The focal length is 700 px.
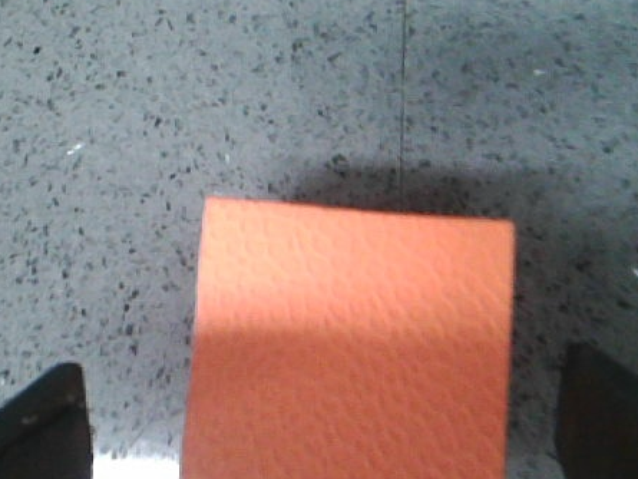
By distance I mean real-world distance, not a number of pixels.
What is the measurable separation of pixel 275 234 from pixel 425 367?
1.52 inches

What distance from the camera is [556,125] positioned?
0.200 m

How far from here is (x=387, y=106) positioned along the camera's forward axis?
203mm

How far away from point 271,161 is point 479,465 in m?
0.104

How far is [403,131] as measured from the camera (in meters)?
0.202

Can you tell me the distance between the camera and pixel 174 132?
8.07 inches

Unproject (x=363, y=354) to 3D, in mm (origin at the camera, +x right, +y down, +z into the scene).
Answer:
(8, 22, 136)

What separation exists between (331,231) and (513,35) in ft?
0.331

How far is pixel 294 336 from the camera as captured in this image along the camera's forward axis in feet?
0.449

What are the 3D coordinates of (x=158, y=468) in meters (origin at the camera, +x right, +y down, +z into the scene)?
(-0.044, 0.062, 0.195)

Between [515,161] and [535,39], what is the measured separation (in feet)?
0.119

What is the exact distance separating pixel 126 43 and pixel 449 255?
0.125 metres

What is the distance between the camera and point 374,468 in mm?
134

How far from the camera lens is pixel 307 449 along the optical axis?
134 mm

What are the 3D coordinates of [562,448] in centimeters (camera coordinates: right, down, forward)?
(4.0, 3.4, 11.8)

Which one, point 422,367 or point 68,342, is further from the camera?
point 68,342

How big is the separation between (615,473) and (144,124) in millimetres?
156

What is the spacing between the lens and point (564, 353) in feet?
0.635

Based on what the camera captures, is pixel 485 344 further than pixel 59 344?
No

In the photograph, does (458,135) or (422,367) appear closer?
(422,367)

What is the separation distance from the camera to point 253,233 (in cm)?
14.0
